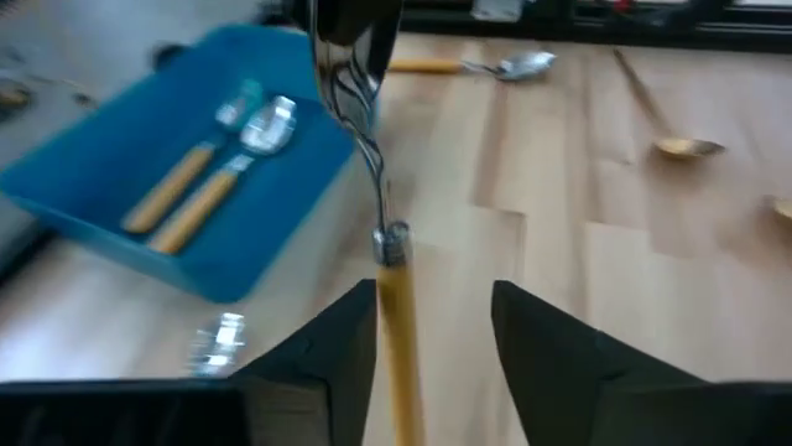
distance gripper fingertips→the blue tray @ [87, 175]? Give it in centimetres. ~34.0cm
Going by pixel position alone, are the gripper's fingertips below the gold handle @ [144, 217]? yes
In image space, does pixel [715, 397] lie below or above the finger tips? below
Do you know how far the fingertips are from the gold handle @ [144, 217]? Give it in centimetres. ~30.2cm
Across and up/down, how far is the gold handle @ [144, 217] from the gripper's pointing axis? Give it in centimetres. left: 21.6cm, down: 4.7cm
